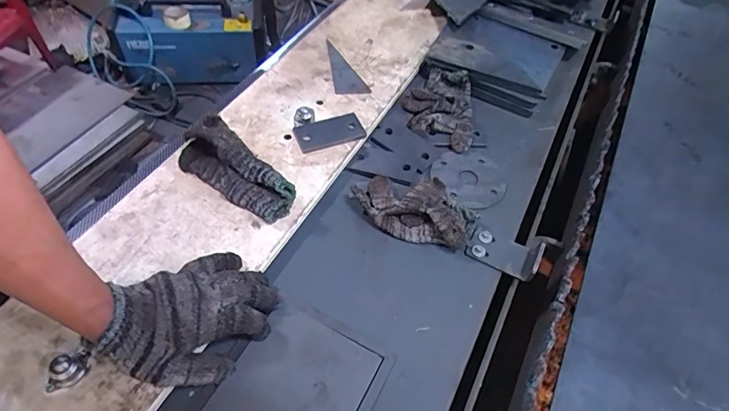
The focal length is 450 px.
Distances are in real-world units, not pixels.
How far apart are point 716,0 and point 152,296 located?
1.268m

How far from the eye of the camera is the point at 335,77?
2.548 feet

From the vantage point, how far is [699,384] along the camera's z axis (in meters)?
0.482

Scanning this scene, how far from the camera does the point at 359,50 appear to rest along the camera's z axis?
0.814 metres

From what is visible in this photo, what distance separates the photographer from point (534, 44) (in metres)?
0.867

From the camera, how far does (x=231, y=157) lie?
576 millimetres

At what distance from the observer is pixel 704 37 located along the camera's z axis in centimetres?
88.4

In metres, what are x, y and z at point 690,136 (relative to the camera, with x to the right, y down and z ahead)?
(0.520, -0.110, 0.725)

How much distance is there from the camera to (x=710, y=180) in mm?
654

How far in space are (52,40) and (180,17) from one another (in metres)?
0.844

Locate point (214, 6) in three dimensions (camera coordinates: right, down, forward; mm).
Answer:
(-653, -866, 1975)

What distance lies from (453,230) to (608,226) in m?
0.205

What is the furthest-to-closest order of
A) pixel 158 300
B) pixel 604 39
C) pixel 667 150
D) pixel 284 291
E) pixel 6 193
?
pixel 604 39 > pixel 667 150 > pixel 284 291 > pixel 158 300 > pixel 6 193

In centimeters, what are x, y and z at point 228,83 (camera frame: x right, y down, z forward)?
(-60.2, -54.1, 201.1)

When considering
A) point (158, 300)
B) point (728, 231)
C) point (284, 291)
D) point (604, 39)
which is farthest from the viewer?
point (604, 39)

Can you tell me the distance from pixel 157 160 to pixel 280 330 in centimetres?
153.8

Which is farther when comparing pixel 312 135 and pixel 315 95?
pixel 315 95

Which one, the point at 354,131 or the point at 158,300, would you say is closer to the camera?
the point at 158,300

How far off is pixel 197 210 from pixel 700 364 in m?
0.607

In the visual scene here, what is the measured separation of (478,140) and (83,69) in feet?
6.464

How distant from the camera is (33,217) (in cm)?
32.2

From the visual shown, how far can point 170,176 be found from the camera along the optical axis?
0.604 metres

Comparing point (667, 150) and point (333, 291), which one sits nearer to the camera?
point (333, 291)
